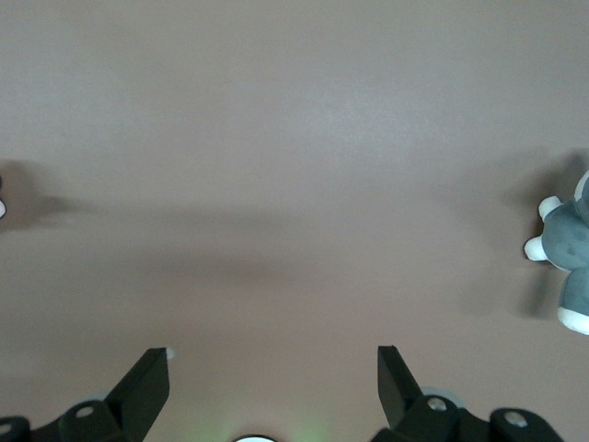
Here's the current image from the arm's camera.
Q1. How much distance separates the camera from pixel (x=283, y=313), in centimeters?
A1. About 64.3 centimeters.

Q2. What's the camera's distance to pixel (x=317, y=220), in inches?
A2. Roughly 24.1 inches from the viewpoint.

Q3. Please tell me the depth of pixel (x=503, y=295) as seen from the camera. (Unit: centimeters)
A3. Depth: 62.7 centimeters.

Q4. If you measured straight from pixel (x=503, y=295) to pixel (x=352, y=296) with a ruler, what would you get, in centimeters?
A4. 26.8 centimeters

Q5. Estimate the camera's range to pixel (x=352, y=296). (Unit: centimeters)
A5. 63.4 centimeters.

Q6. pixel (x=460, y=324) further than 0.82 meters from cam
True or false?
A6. false

